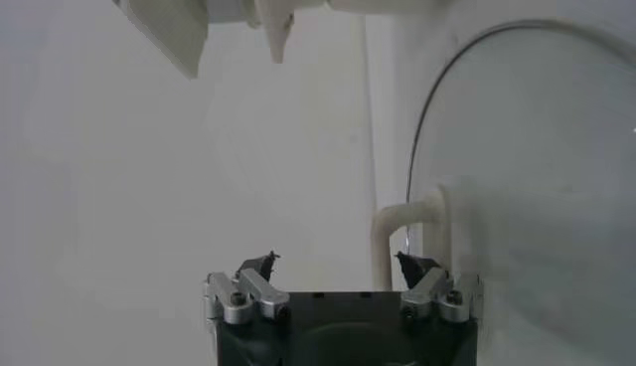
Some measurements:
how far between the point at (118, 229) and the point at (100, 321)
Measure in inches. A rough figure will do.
about 6 inches
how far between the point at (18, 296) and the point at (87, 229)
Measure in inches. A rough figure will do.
about 6 inches
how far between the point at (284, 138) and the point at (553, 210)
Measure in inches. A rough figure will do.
about 17 inches
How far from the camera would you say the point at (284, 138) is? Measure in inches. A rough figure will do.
about 21 inches
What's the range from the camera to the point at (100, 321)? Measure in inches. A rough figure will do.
about 21 inches
